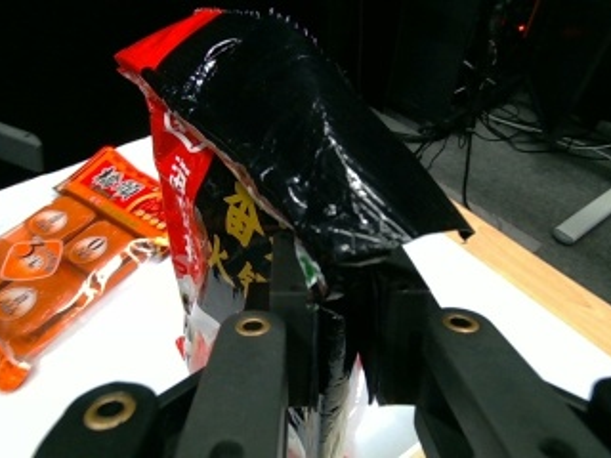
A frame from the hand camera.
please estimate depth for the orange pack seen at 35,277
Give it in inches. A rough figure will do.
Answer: 15 inches
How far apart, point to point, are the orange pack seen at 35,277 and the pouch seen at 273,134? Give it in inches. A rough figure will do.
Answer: 16 inches
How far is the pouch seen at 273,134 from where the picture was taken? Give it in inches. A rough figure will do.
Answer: 3 inches
